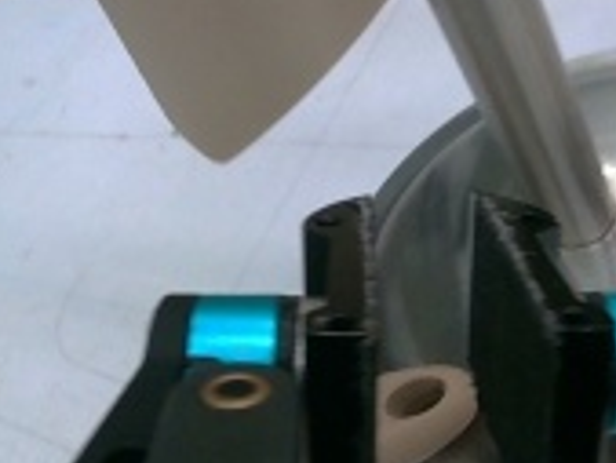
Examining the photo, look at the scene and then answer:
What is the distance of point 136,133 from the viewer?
34.8 cm

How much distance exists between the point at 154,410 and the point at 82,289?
23.3 centimetres

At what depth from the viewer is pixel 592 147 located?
0.16 m

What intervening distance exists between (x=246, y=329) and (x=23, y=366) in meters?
0.23

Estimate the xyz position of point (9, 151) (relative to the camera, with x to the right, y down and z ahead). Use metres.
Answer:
(-0.148, -0.040, 0.401)

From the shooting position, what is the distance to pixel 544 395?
7.9 centimetres

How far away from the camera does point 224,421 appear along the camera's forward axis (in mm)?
64

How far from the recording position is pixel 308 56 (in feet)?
0.54

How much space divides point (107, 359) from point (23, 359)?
1.67 inches

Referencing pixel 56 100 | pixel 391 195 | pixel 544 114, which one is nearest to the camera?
pixel 544 114

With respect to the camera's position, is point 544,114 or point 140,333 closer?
point 544,114

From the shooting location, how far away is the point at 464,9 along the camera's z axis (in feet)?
0.44

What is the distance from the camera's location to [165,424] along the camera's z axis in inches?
2.53

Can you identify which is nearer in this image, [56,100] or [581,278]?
[581,278]

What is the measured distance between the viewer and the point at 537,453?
0.08 m

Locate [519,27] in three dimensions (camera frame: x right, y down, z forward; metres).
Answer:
(0.037, -0.036, 0.137)

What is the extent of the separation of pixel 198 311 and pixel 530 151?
94 millimetres

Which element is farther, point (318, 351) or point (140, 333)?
point (140, 333)

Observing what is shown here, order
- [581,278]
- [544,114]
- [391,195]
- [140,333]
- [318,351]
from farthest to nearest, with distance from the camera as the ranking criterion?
[140,333] > [391,195] > [581,278] > [544,114] > [318,351]

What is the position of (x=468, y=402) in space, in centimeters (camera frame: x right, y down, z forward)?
(3.4, 3.6, 16.5)

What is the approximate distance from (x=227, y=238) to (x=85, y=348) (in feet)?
0.20

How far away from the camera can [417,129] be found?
25.8cm

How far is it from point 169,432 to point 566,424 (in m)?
0.04
